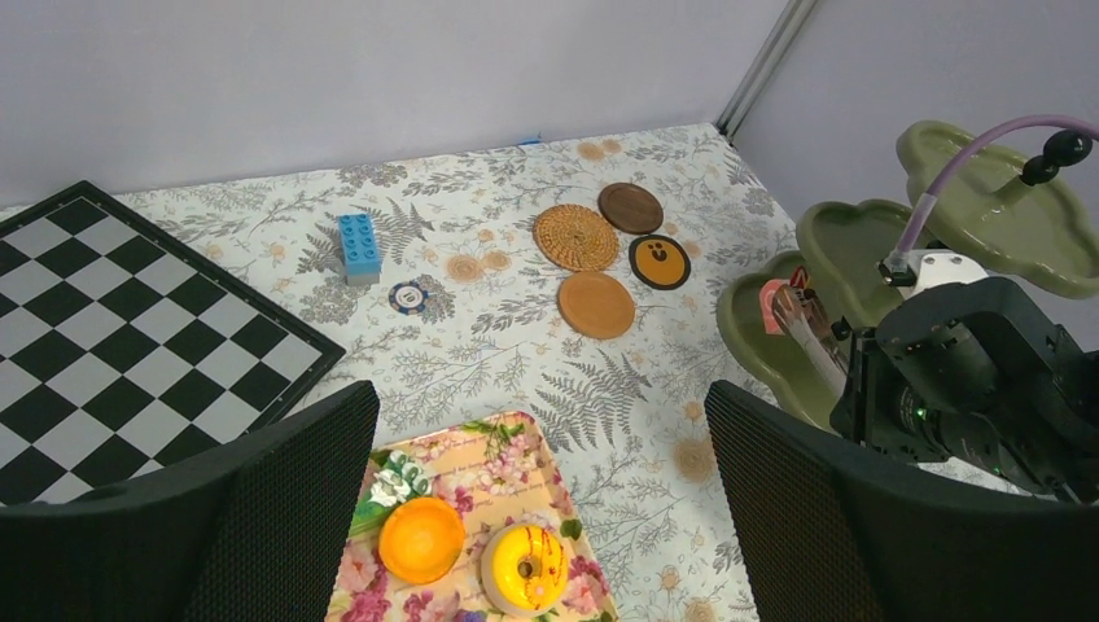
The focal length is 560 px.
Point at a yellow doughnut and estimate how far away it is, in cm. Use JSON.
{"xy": [524, 560], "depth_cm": 44.1}
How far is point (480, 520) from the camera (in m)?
0.47
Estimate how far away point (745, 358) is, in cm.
63.8
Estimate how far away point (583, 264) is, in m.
0.66
